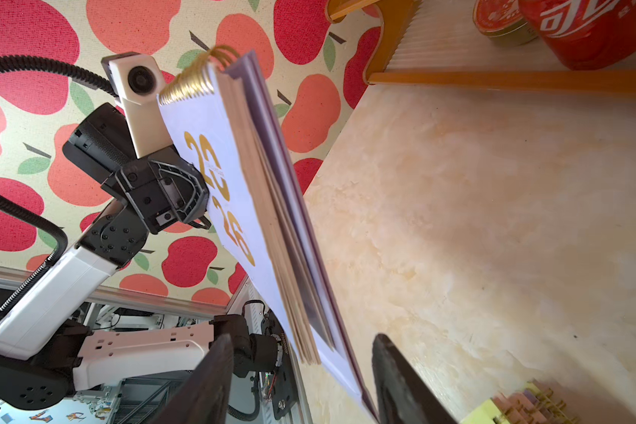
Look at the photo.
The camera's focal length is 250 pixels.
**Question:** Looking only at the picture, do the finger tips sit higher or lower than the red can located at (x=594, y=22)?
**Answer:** Lower.

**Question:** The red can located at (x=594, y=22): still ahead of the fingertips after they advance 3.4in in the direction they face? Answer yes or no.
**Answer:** Yes.

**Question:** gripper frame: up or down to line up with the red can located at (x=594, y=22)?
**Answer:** Up.

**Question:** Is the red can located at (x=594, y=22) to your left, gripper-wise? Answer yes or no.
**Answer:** No.

